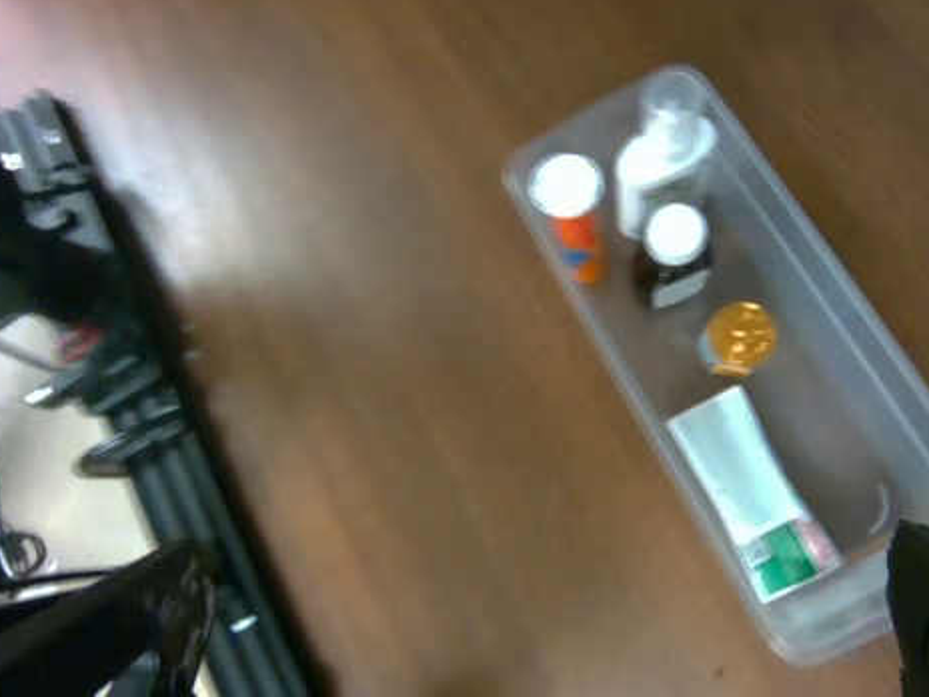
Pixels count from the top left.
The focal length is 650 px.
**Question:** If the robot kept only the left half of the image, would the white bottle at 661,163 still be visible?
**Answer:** no

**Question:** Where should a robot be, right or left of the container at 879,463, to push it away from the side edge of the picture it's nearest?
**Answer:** right

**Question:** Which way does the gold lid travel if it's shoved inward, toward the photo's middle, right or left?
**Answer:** left

